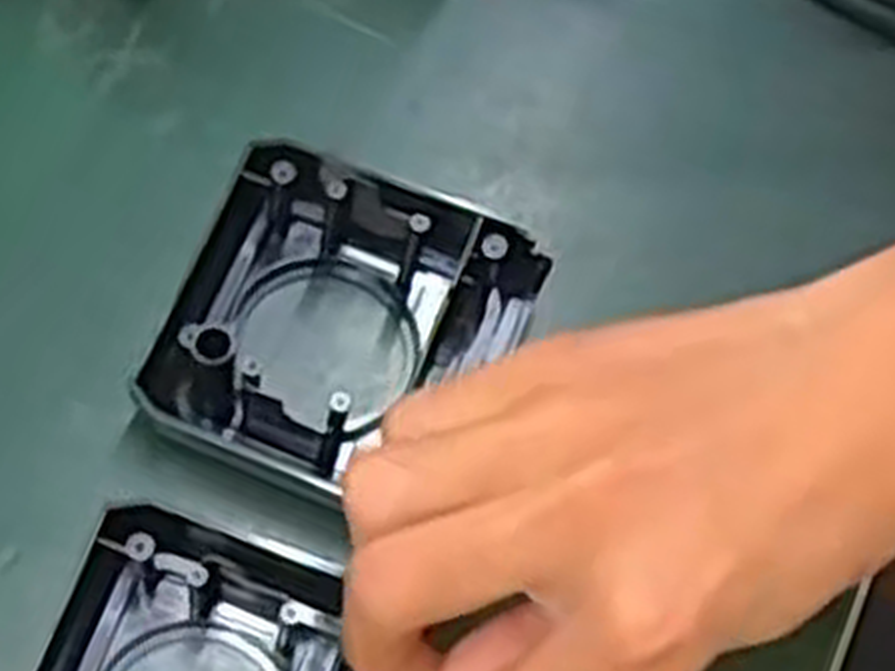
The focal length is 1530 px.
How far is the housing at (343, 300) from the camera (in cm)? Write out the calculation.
Edges: (221, 205), (523, 340)
Real size ≈ 8.9 cm
Size in the image = √((523 − 221)² + (340 − 205)²) = 331 px
Distance = focal length × real size ÷ size in the image = 1530 × 8.9 ÷ 331 = 41.1 cm
